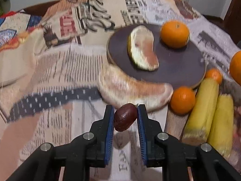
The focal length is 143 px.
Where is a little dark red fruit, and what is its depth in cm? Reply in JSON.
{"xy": [125, 116], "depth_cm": 11.3}
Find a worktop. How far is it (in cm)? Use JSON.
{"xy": [52, 71], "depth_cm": 20.7}
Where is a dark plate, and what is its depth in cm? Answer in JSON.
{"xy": [182, 67], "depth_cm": 25.4}
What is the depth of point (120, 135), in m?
0.156
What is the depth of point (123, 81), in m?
0.189
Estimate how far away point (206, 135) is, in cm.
13.5
